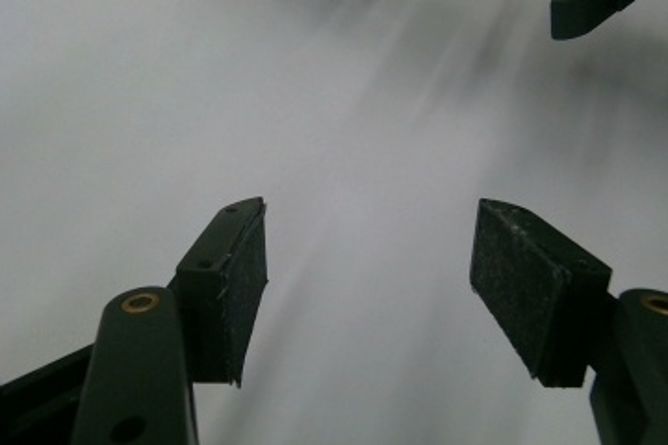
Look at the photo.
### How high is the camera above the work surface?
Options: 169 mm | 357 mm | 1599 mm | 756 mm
169 mm

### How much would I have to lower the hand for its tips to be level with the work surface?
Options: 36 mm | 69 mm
69 mm

